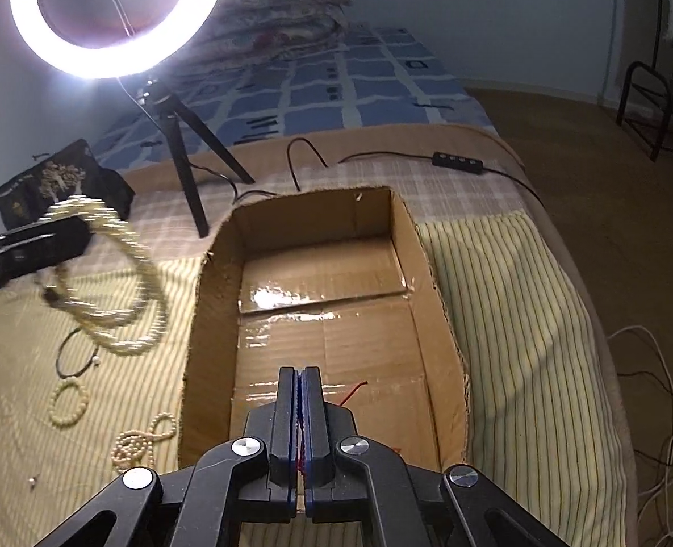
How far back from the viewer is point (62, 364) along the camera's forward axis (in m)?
0.297

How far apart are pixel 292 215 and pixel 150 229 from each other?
0.231 metres

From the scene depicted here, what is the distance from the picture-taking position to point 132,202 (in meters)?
0.486

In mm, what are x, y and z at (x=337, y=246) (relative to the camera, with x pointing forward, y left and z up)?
(353, -1, 27)

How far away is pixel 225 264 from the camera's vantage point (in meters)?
0.313

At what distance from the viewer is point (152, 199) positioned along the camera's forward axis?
0.481 meters

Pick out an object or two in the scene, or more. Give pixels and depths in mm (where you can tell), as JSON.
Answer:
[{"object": "striped yellow cloth", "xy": [505, 307], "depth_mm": 285}, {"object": "coiled pearl strand", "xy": [144, 441]}, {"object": "cardboard box", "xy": [326, 307], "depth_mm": 308}, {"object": "thin red thread", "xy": [351, 392]}, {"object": "necklace", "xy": [124, 301]}, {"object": "small bead bracelet", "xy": [69, 405]}]

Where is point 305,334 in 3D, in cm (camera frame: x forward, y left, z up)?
(29.3, 2.6, -5.1)

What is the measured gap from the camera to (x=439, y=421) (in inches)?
8.73

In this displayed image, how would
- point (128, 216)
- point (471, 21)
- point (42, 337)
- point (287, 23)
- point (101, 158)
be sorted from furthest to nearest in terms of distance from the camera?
point (471, 21) > point (287, 23) > point (101, 158) > point (128, 216) > point (42, 337)

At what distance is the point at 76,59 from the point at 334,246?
0.368 metres

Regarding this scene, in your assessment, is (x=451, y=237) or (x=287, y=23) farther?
(x=287, y=23)

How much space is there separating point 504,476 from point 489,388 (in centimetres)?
7.1

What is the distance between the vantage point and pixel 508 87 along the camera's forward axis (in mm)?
1407

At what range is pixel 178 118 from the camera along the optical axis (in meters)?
0.352

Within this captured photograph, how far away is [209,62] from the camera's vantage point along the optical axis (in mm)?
918

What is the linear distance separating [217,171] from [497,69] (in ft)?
5.045

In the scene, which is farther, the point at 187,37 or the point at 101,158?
the point at 101,158
